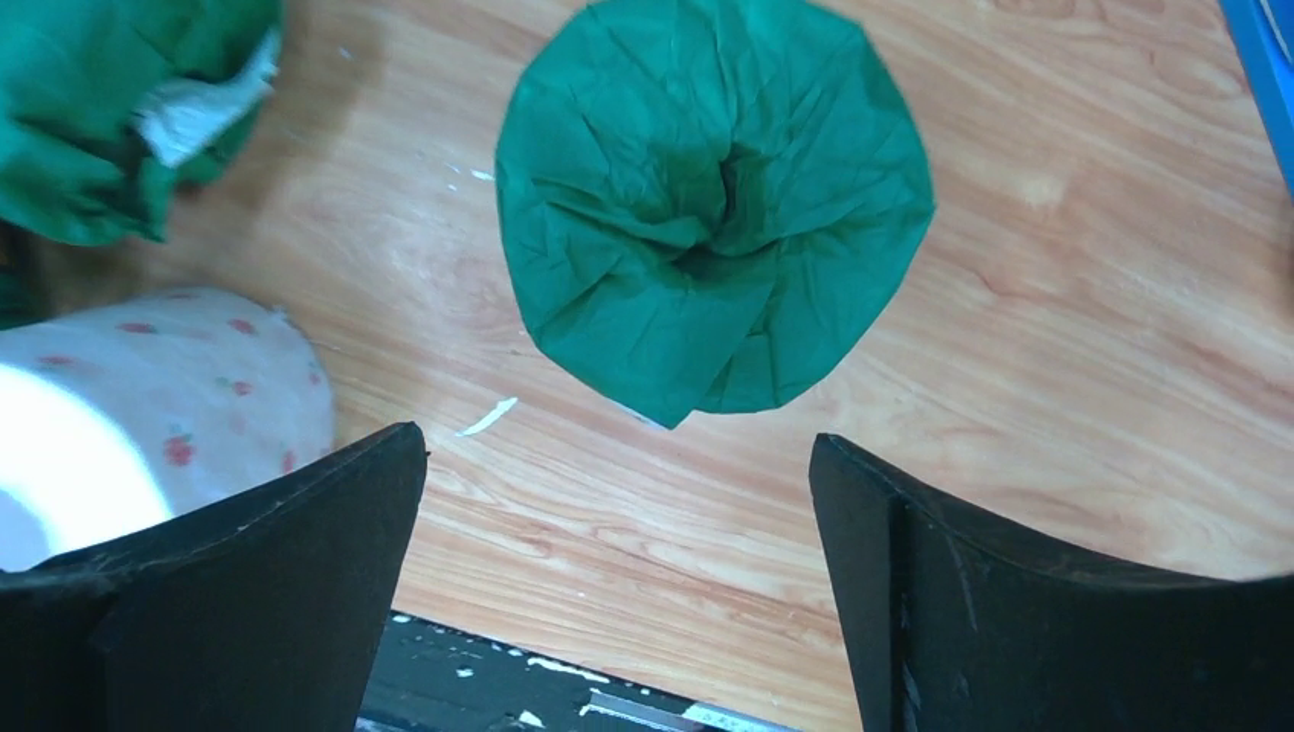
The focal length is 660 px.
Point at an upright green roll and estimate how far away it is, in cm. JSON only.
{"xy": [714, 206], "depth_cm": 16.9}
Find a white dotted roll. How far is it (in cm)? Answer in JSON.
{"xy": [139, 397], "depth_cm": 18.9}
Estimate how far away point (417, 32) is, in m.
0.26
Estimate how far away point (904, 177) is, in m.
0.16
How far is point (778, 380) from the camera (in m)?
0.18
